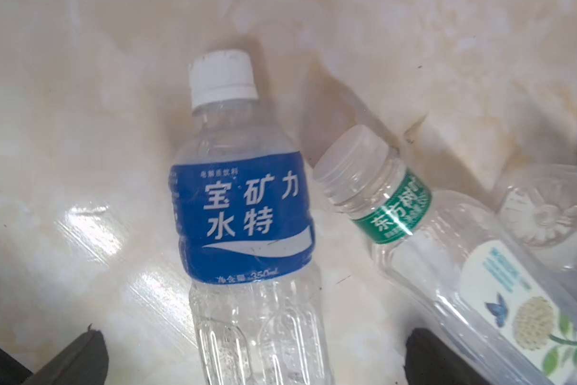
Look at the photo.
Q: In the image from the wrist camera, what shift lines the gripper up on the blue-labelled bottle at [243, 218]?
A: left 0.1 inches / up 0.6 inches
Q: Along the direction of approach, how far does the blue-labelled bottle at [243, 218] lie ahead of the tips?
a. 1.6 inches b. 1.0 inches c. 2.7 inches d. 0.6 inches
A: a. 1.6 inches
